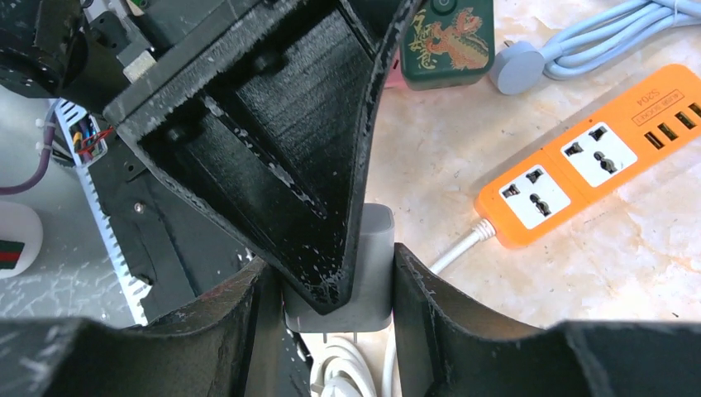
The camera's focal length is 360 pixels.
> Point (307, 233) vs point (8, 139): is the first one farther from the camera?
no
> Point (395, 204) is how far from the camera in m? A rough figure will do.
Its depth is about 0.29m.
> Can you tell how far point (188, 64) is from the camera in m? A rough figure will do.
0.08m, roughly.
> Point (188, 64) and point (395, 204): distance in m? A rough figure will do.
Estimated: 0.23m.
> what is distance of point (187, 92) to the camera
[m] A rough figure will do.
The camera is 0.08m from point (187, 92).
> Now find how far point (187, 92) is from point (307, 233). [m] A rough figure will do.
Just about 0.05m.
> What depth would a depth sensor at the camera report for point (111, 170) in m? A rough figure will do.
Close to 0.36m.
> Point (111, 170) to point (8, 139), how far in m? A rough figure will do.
It's about 0.16m.
